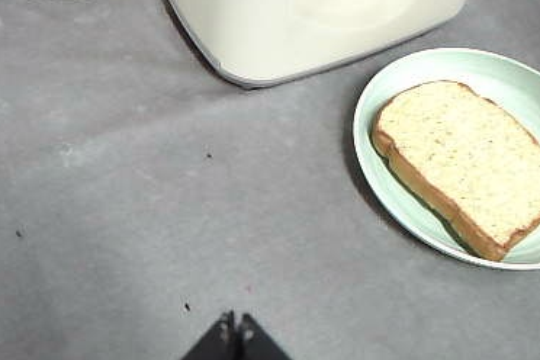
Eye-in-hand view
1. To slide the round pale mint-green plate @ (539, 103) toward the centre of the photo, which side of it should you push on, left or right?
right
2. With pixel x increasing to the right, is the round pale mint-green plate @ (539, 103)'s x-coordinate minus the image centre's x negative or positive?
positive
